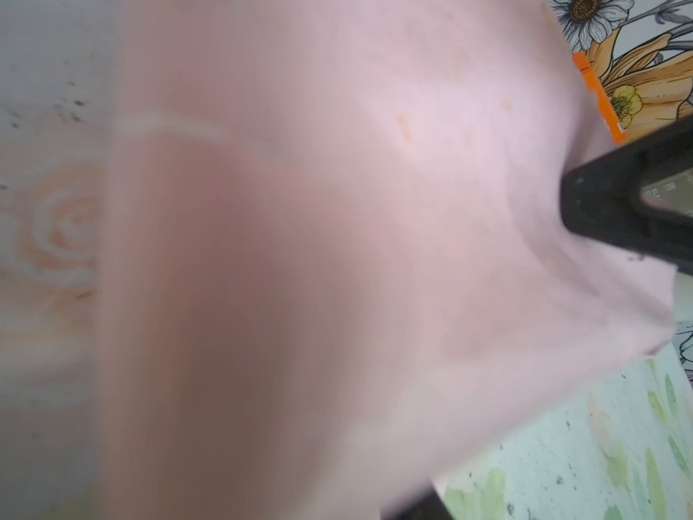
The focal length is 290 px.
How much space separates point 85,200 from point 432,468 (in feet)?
0.484

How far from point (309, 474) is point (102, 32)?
0.455 feet

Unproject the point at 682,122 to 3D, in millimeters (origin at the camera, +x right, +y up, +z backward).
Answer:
(72, 27, -59)

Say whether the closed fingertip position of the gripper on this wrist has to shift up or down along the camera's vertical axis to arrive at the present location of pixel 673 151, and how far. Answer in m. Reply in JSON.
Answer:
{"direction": "up", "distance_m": 0.070}

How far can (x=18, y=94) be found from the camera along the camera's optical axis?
81mm

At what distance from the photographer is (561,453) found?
0.572ft

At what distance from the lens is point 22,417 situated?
0.067 meters

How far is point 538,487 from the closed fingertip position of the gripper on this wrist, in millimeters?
132

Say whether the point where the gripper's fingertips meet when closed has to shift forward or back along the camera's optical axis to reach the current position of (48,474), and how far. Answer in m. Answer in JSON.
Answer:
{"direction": "back", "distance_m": 0.029}

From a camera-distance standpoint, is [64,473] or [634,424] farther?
[634,424]

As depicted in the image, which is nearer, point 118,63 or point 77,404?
point 77,404

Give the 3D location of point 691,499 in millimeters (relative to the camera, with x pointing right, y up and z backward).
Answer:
(319, -206, -267)

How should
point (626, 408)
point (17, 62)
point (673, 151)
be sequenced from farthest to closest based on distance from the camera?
point (626, 408)
point (17, 62)
point (673, 151)

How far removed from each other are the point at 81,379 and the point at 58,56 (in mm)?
88

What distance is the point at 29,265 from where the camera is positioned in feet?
0.242

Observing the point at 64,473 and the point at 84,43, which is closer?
the point at 64,473

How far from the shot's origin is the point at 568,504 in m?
0.165

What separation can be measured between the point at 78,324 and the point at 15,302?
0.50 inches

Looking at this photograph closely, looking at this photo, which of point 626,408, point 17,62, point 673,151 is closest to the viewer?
point 673,151

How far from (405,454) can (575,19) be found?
0.684m

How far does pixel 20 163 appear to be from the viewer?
7.8 cm

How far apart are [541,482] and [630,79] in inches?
22.32

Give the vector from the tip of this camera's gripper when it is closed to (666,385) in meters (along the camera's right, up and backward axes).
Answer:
(0.357, -0.083, -0.225)

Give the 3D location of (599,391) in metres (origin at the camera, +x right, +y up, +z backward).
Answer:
(0.198, -0.096, -0.225)

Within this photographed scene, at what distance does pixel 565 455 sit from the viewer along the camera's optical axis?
17.6cm

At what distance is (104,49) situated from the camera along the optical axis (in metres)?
0.096

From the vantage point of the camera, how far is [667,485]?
0.246 m
